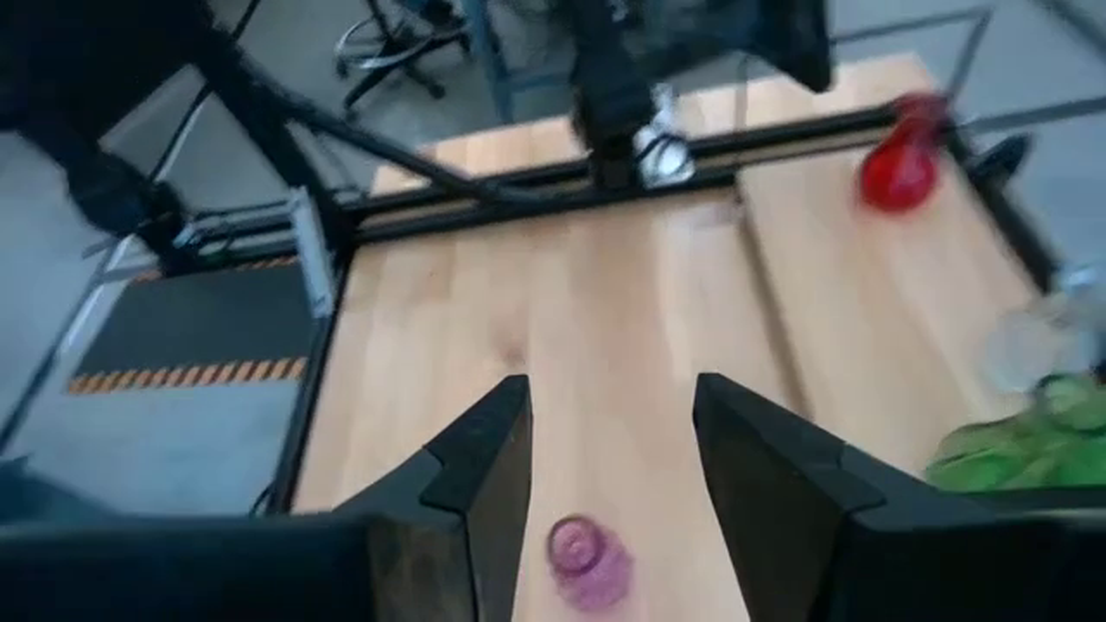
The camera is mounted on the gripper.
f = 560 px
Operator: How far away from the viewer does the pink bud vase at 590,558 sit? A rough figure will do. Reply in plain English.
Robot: The image puts the pink bud vase at 590,558 at a depth of 35 centimetres.
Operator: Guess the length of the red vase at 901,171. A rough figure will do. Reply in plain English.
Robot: At its longest, the red vase at 901,171 measures roughly 11 centimetres.
